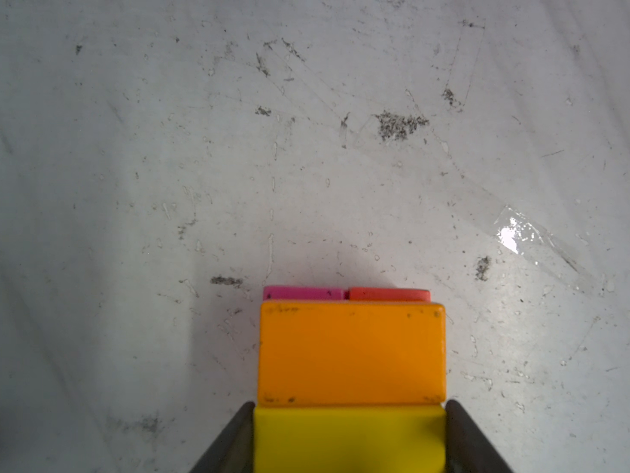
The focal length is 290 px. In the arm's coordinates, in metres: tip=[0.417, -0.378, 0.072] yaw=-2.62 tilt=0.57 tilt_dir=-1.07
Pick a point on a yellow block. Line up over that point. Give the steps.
Yellow block: at (348, 460)
Going straight down, the gripper lands at: (349, 422)
Offset right in the picture ≈ 0.000 m
Offset up in the picture ≈ -0.007 m
Picture right, in the arm's axes = (cos(yaw), sin(yaw)) = (cos(-2.62), sin(-2.62)) = (-0.867, -0.498)
Picture up, in the arm's axes = (-sin(yaw), cos(yaw)) = (0.498, -0.867)
Move = offset right · picture right + offset up · picture up = 0.000 · (-0.867, -0.498) + (-0.007) · (0.498, -0.867) = (-0.003, 0.006) m
New position = tip + move = (0.417, -0.378) + (-0.003, 0.006) = (0.414, -0.372) m
Length of the move = √((-0.003)² + 0.006²) = 0.007 m
Lined up before the move (within 0.02 m)? 0.007 < 0.02, so yes
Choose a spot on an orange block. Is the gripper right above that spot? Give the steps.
Orange block: at (351, 352)
Going straight down, the gripper lands at: (349, 422)
Offset right in the picture ≈ 0.001 m
Offset up in the picture ≈ 0.022 m
Picture right, in the arm's axes = (cos(yaw), sin(yaw)) = (cos(-2.62), sin(-2.62)) = (-0.867, -0.498)
Picture up, in the arm's axes = (-sin(yaw), cos(yaw)) = (0.498, -0.867)
Move = offset right · picture right + offset up · picture up = 0.001 · (-0.867, -0.498) + 0.022 · (0.498, -0.867) = (0.010, -0.020) m
New position = tip + move = (0.417, -0.378) + (0.010, -0.020) = (0.427, -0.398) m
Length of the move = √(0.010² + (-0.020)²) = 0.022 m
Lined up (within 0.02 m)? 0.022 ≥ 0.02, so no
